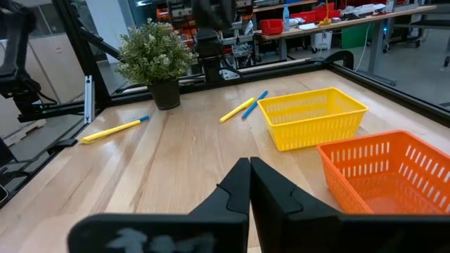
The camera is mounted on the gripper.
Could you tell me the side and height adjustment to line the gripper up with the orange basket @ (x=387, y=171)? 19.5 cm to the right; 9.8 cm down
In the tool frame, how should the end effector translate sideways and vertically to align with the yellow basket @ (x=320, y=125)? 13.1 cm to the right; 6.1 cm down
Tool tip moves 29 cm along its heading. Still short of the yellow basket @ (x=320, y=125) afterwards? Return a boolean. False
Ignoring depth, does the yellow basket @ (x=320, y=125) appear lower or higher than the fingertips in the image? Higher
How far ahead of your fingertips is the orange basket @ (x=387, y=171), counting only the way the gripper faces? About 15.4 cm
